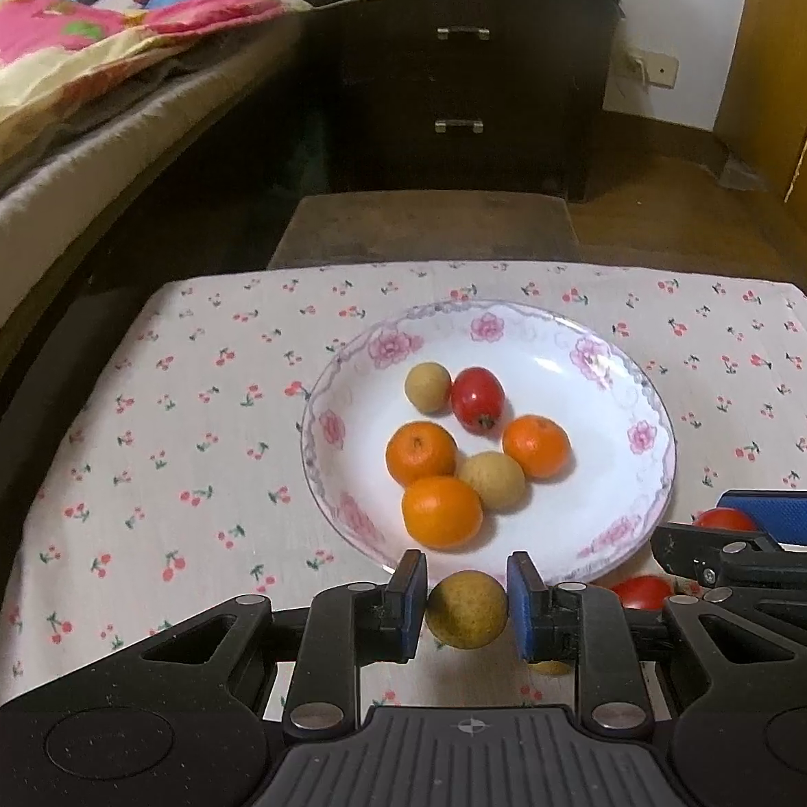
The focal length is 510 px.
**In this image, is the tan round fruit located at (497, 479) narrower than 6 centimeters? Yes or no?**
yes

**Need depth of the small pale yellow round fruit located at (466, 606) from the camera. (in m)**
Approximately 0.143 meters.

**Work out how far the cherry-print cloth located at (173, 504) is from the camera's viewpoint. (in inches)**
About 9.6 inches from the camera.

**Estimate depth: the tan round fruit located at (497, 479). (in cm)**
It's 23.6 centimeters away.

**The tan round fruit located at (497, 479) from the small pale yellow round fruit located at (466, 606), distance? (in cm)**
approx 10.0 centimeters

